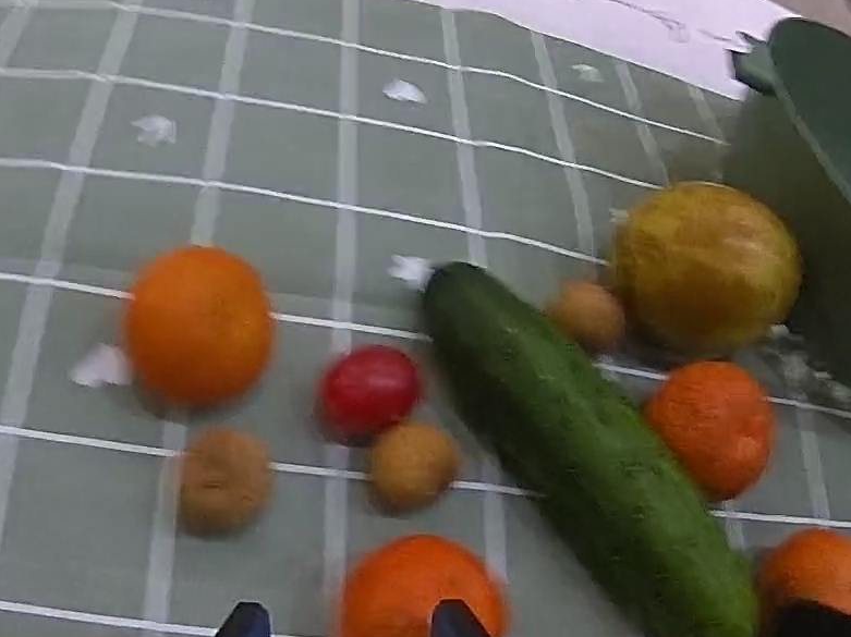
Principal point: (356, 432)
> What would the coordinates of the cucumber be in the camera's reference frame (x right, y down, z forward), in centimetres?
5.0, -1.1, 23.2
